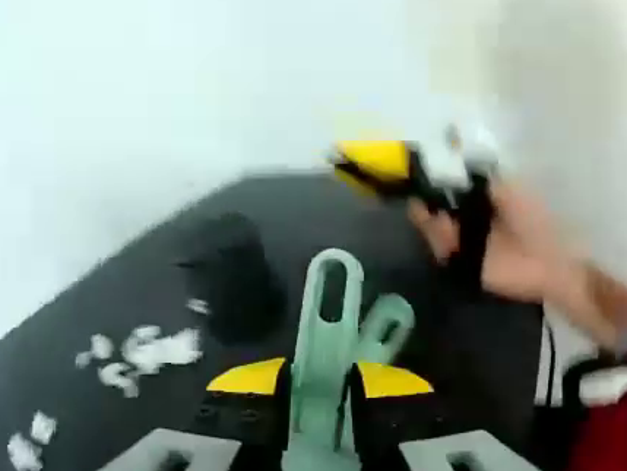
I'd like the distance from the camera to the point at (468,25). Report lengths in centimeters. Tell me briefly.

The camera is separated from the point at (468,25) by 40.4cm.

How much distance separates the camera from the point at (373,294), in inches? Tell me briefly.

Measured from the camera, the point at (373,294) is 12.7in away.

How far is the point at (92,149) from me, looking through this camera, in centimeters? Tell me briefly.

The point at (92,149) lies at roughly 49.3cm from the camera.

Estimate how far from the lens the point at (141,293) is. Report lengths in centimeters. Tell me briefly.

The point at (141,293) sits 41.2cm from the camera.

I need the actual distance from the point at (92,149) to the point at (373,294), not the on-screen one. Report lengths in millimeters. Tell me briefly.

The segment joining the point at (92,149) and the point at (373,294) has a length of 587mm.

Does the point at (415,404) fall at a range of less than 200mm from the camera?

Yes.

